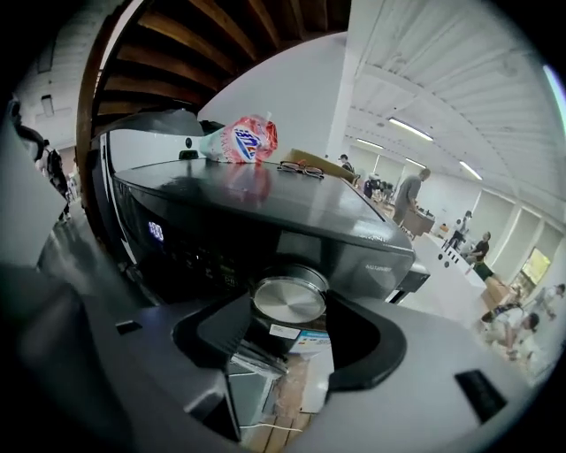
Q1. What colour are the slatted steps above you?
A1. Brown

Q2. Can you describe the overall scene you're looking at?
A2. I'm facing a glossy black appliance with a lit display and a round silver knob just beyond my gripper's jaws. A crumpled plastic package and a pair of glasses rest on top of it. Behind it is a large white room with ceiling lights and several people, and there are wooden stairs overhead.

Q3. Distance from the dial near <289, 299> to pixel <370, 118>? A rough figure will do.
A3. 4.79 m.

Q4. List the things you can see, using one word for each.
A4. Appliance, knob, package, glasses, stairs, people, lights, gripper

